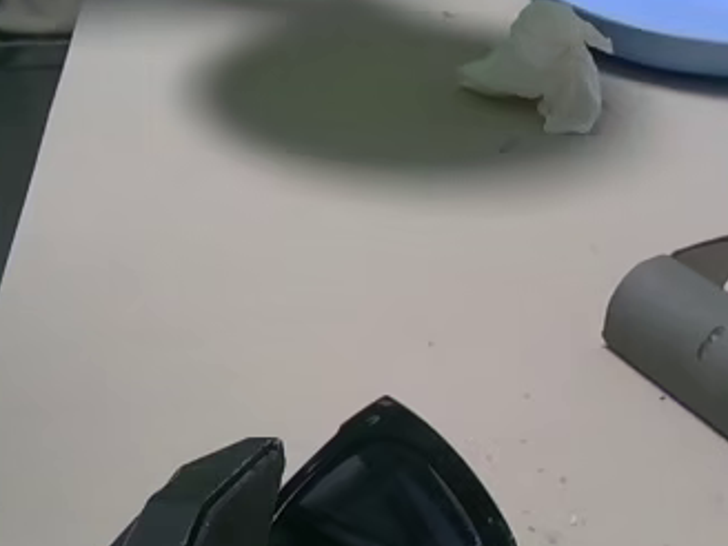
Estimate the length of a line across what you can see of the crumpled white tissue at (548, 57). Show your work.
Real size ≈ 4.0 cm
Edges: (527, 98), (572, 12)
Apparent size = √((572 − 527)² + (98 − 12)²) = 97 px
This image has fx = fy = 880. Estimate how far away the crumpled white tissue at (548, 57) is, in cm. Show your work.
Distance = focal length × real size / apparent size = 880 × 4.0 / 97 = 36.3 cm
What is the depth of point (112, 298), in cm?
25.9
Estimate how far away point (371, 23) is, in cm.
46.4
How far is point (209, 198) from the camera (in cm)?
30.9
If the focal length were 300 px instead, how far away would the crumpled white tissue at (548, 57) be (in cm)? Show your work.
Distance = focal length × real size / apparent size = 300 × 4.0 / 97 = 12.4 cm
